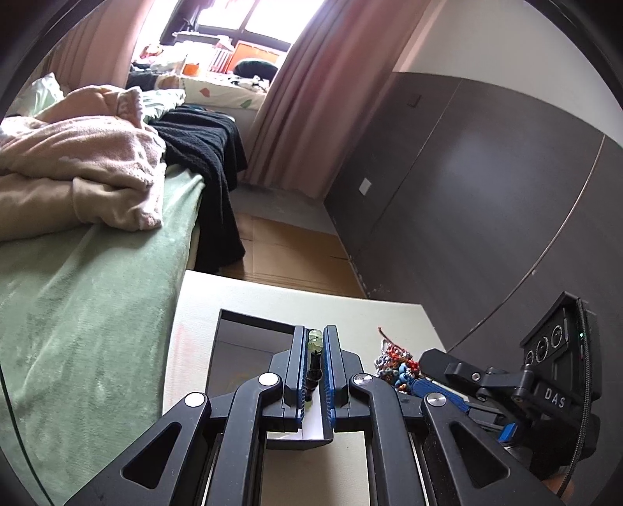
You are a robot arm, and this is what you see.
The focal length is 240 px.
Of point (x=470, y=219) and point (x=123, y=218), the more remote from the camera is point (x=470, y=219).
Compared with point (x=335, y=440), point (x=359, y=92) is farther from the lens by 95.9 centimetres.
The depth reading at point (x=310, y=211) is 158.1 centimetres.
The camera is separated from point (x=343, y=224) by 147.1 centimetres.
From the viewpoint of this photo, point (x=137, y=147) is 30.3 centimetres away.
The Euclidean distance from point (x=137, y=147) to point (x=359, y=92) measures 136.8 centimetres.
